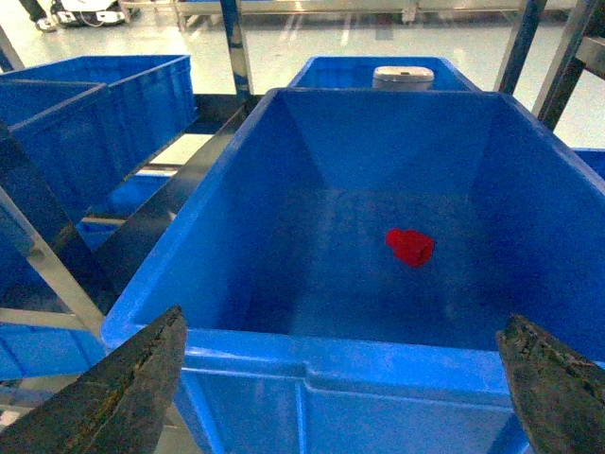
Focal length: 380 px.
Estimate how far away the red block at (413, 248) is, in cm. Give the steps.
Real size ≈ 6.4 cm
Opposite edges: (386, 236), (431, 256)
Apparent size = √((431 − 386)² + (256 − 236)²) = 49 px
Depth = focal length × real size / apparent size = 380 × 6.4 / 49 = 49.6 cm
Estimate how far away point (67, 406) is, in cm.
6.4
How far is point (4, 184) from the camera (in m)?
0.306
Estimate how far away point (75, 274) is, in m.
0.388
